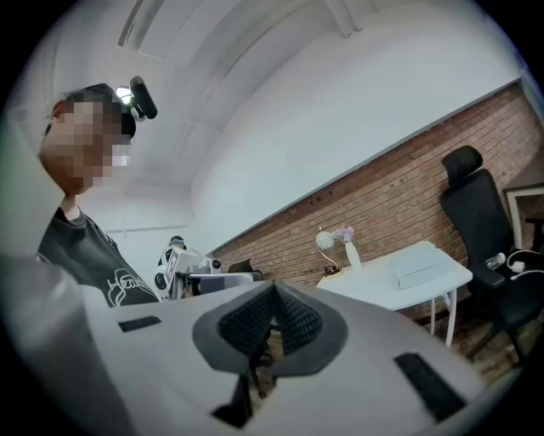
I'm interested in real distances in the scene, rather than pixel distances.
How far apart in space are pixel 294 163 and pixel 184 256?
1108 millimetres

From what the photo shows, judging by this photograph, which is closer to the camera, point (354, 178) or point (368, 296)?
point (368, 296)

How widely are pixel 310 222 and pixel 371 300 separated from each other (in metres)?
0.81

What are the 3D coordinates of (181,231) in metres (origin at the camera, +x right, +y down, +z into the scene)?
(-2.015, 0.280, 2.455)

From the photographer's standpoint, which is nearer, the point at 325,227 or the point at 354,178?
the point at 354,178

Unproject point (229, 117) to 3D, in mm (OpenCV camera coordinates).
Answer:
(-698, -1620, 1695)

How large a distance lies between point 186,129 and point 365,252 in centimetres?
281.2

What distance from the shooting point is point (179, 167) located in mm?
2215

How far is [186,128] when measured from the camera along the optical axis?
1.56m

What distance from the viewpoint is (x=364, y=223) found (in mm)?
878

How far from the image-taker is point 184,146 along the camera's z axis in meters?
1.84

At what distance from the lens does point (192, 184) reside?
9.084ft

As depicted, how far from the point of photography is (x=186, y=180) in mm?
2645

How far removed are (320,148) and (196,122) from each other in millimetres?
1917

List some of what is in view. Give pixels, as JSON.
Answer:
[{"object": "folder", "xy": [422, 272]}]

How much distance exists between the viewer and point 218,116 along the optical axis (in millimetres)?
1596

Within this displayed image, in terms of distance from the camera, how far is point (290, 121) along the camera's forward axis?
1075 millimetres

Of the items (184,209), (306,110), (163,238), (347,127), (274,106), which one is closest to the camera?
(347,127)
